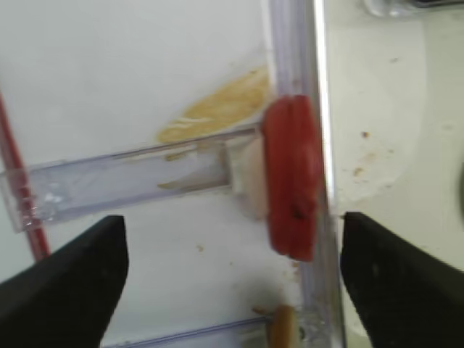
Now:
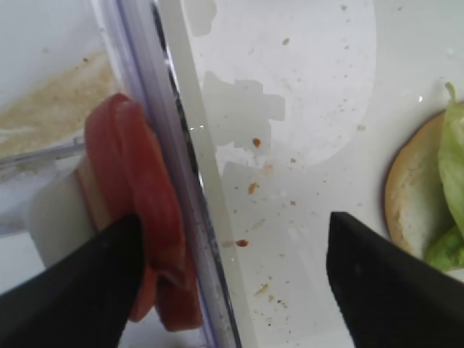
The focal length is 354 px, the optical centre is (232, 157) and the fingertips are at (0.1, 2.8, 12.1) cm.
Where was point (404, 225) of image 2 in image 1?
out of view
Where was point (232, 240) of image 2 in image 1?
[337, 213]
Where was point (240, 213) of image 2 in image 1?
[345, 191]
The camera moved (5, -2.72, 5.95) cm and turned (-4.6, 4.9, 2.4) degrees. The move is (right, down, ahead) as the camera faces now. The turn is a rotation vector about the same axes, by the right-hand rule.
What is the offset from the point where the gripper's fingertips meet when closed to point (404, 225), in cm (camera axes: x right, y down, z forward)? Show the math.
Same point in image 1: out of view, so can't triangulate
Depth ≈ 17.4 cm
Right of the camera = (x − centre x) × depth ÷ focal length = (404 − 232) × 17.4 ÷ 354 = 8.5 cm
Down from the camera = (y − centre y) × depth ÷ focal length = (225 − 157) × 17.4 ÷ 354 = 3.3 cm
From the fingertips = (right, down, depth) − fingertips = (8.5, 3.3, 17.4) − (0.1, 2.8, 12.1) = (8.4, 0.5, 5.3) cm
Between the fingers? no
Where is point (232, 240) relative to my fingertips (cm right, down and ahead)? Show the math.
Same point in image 1: (337, 213)
Lens distortion: small
Without the rotation = (337, 213) rotated by (4.6, -4.9, -2.4) degrees = (306, 180)
Parallax in x = 306 − 232 = 74 px
Pixels from centre = 306 − 232 = 74 px
Depth = (focal length × move right − pixels from centre × move ahead) ÷ parallax = (354 × 5 − 74 × 5.95) ÷ 74 = (1770 − 440.3) ÷ 74 = 1329.7 ÷ 74 = 18.0 cm
Right of the camera = (x − centre x) × depth ÷ focal length = (232 − 232) × 18.0 ÷ 354 = 0.0 cm
Down from the camera = (y − centre y) × depth ÷ focal length = (240 − 157) × 18.0 ÷ 354 = 4.2 cm
From the fingertips = (right, down, depth) − fingertips = (0.0, 4.2, 18.0) − (0.1, 2.8, 12.1) = (-0.1, 1.4, 5.9) cm
Between the fingers? no
